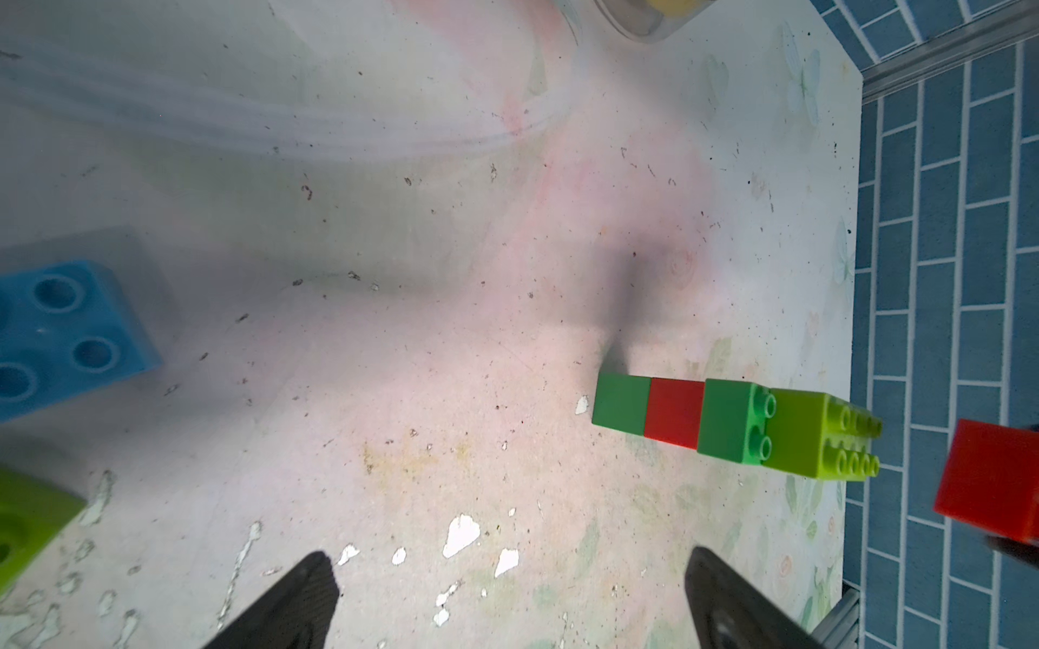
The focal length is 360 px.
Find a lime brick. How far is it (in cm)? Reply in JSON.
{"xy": [820, 431], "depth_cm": 14.4}
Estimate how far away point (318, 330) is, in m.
0.147
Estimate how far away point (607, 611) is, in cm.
24.5
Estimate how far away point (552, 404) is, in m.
0.214
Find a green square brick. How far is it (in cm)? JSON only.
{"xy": [622, 393], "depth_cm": 21.5}
